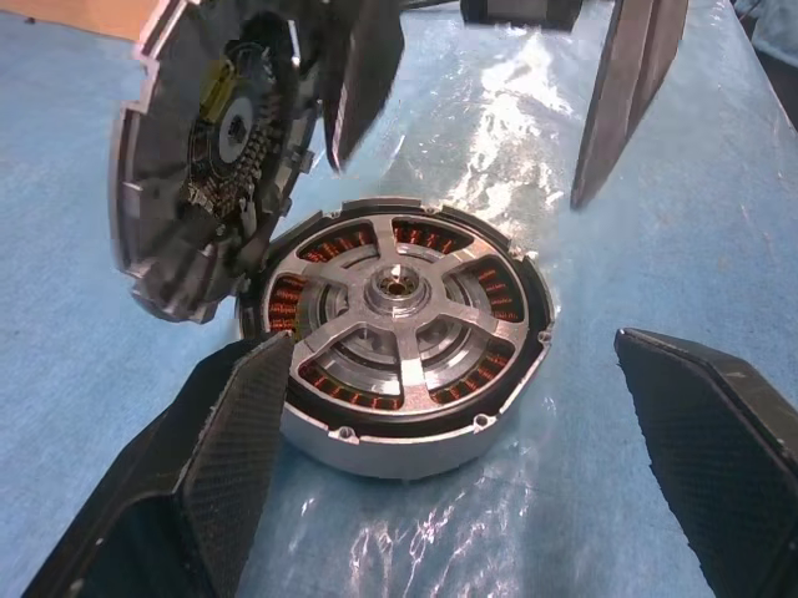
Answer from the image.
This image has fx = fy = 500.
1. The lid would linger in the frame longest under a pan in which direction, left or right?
Left
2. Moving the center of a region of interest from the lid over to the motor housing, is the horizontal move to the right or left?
Right
